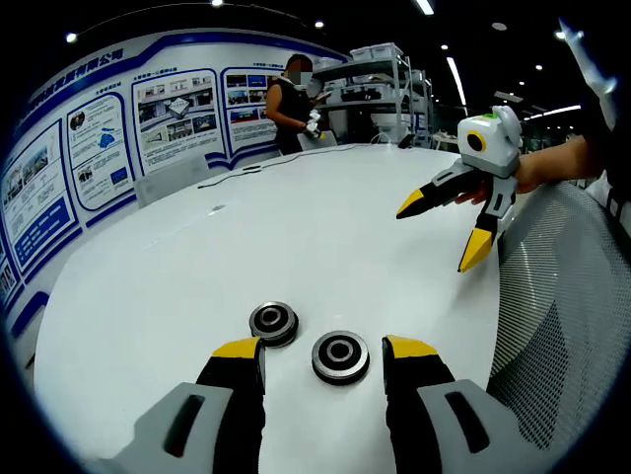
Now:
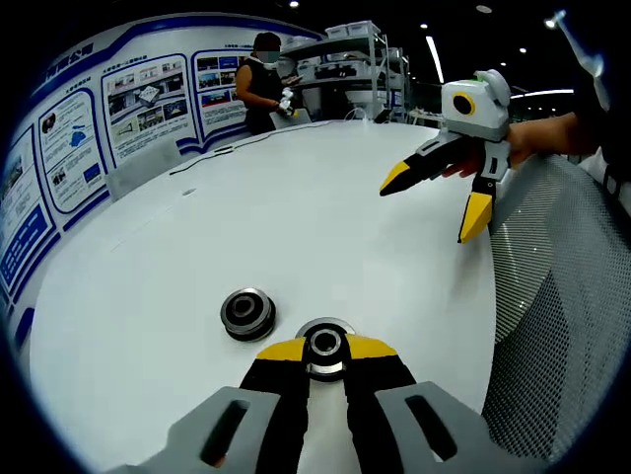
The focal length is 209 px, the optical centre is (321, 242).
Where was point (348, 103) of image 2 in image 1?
[373, 126]
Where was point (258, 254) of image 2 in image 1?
[285, 272]
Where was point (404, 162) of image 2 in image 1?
[420, 190]
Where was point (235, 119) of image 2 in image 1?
[263, 138]
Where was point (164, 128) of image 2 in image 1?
[192, 141]
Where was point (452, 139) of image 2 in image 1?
[465, 171]
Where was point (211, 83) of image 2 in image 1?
[240, 100]
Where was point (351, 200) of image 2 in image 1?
[372, 228]
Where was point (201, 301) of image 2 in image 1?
[230, 310]
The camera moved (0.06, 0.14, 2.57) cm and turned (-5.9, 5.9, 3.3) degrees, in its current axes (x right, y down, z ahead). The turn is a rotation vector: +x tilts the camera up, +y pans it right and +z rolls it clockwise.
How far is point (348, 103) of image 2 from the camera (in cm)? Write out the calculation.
In image 1: (373, 126)
Lens distortion: too large to triangulate
Estimated depth ≈ 242.3 cm
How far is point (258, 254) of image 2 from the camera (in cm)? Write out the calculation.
In image 1: (285, 272)
Lens distortion: small
Without the rotation = (285, 272) rotated by (5.9, -5.9, -3.3) degrees = (264, 253)
Shift in x = 264 - 258 = 6 px, too small to triangulate
Estimated depth ≈ 22.8 cm
